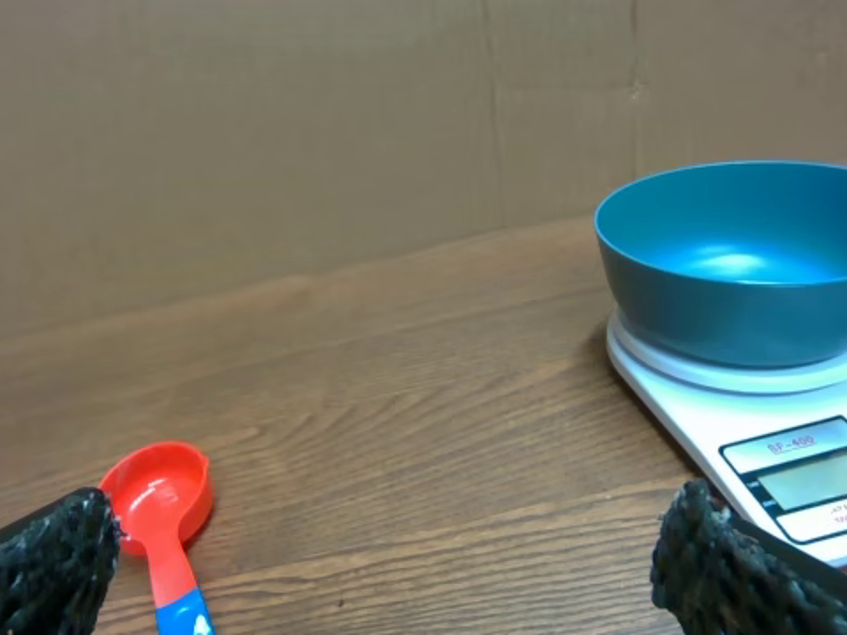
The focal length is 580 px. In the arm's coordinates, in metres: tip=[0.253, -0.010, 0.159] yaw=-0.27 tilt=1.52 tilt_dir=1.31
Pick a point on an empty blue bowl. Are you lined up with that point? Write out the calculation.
Empty blue bowl: pixel (770, 261)
Where the gripper would land if lowered straight down: below the picture
Error right in the picture ≈ 0.230 m
Error up in the picture ≈ 0.278 m
Picture right, in the arm's axes = (cos(yaw), sin(yaw)) = (cos(-0.27), sin(-0.27)) = (0.964, -0.267)
Picture up, in the arm's axes = (-sin(yaw), cos(yaw)) = (0.267, 0.964)
Move = error right * picture right + error up * picture up = 0.230 * (0.964, -0.267) + 0.278 * (0.267, 0.964) = (0.296, 0.207) m
Target = tip + move = (0.253, -0.010) + (0.296, 0.207) = (0.549, 0.197) m
Distance to move = sqrt(0.296^2 + 0.207^2) = 0.361 m
Lined up (within 0.02 m)? 0.361 >= 0.02, so no
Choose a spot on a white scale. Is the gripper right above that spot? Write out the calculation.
White scale: pixel (837, 468)
Where the gripper would land if lowered straight down: below the picture
Error right in the picture ≈ 0.183 m
Error up in the picture ≈ 0.130 m
Picture right, in the arm's axes = (cos(yaw), sin(yaw)) = (cos(-0.27), sin(-0.27)) = (0.964, -0.267)
Picture up, in the arm's axes = (-sin(yaw), cos(yaw)) = (0.267, 0.964)
Move = error right * picture right + error up * picture up = 0.183 * (0.964, -0.267) + 0.130 * (0.267, 0.964) = (0.211, 0.076) m
Target = tip + move = (0.253, -0.010) + (0.211, 0.076) = (0.464, 0.066) m
Distance to move = sqrt(0.211^2 + 0.076^2) = 0.224 m
Lined up (within 0.02 m)? 0.224 >= 0.02, so no
